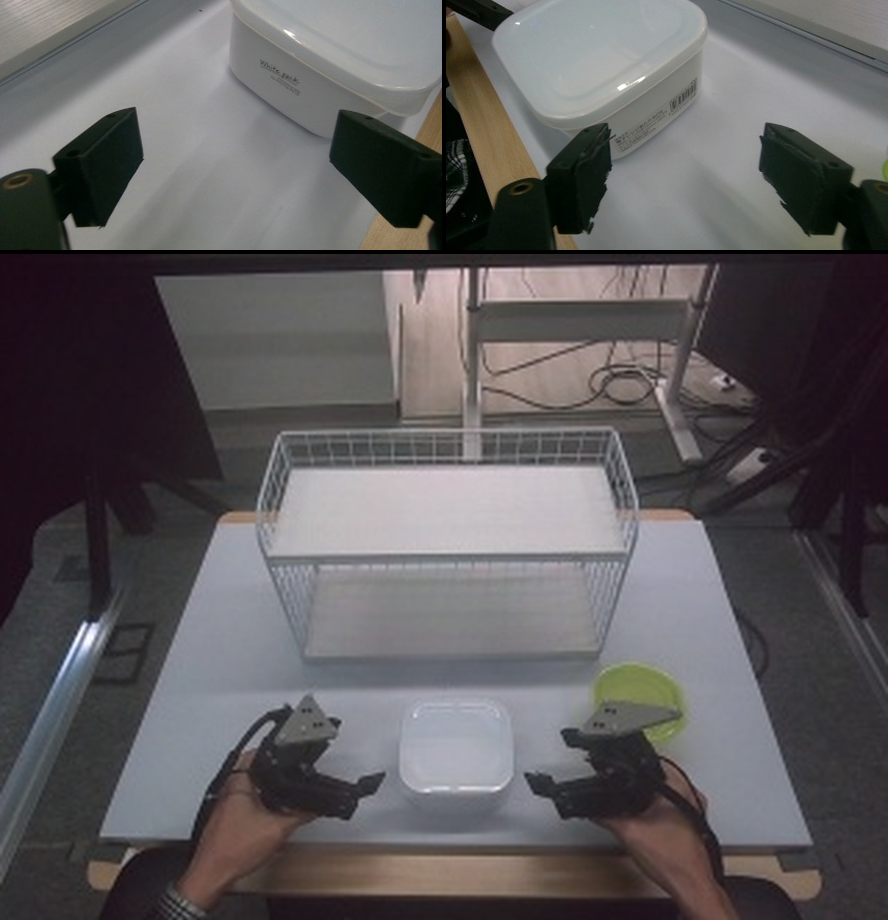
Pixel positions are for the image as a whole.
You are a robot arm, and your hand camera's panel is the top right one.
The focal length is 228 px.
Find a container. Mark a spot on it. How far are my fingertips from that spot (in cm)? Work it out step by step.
Where the fingertips would meet: at (684, 137), depth: about 11.2 cm
Container: at (602, 63), depth: about 12.6 cm
Forward = object depth - fingertip depth = 12.6 - 11.2 = 1.4 cm
Right of the fingertips: about -4.4 cm
Down from the fingertips: about -4.1 cm
Total distance = sqrt(forward^2 + right^2 + down^2) = sqrt(1.4^2 + (-4.4)^2 + (-4.1)^2) = 6.2 cm
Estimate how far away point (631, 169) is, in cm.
15.9
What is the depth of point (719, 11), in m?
0.239
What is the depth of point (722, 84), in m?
0.187
